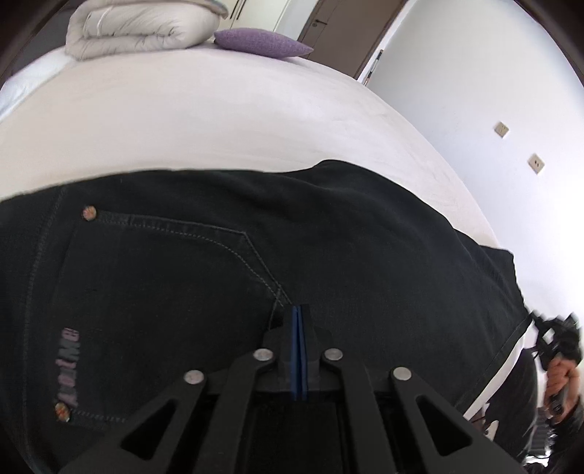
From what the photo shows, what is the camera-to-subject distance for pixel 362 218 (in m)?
0.19

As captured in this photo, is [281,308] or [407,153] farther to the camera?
[407,153]

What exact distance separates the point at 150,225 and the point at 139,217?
12 mm

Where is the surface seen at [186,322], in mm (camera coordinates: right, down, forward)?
(-58, 37, 107)

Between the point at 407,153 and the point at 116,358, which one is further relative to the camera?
the point at 407,153

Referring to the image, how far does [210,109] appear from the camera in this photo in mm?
268

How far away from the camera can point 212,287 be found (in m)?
0.12

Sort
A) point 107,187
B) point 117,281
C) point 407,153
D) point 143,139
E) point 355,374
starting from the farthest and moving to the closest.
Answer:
point 407,153 > point 143,139 > point 107,187 > point 117,281 > point 355,374

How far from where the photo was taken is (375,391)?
0.06m

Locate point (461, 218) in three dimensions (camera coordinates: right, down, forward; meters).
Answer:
(0.361, -0.078, 0.386)

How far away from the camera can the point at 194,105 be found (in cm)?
26.2

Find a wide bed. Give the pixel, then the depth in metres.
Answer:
(226,120), 0.260 metres

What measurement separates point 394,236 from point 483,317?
0.16 m

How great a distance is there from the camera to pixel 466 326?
0.565 feet

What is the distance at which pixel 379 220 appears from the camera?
0.641 feet

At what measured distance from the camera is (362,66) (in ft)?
7.60

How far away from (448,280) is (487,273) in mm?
122

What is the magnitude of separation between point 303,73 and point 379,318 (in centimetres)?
86.6
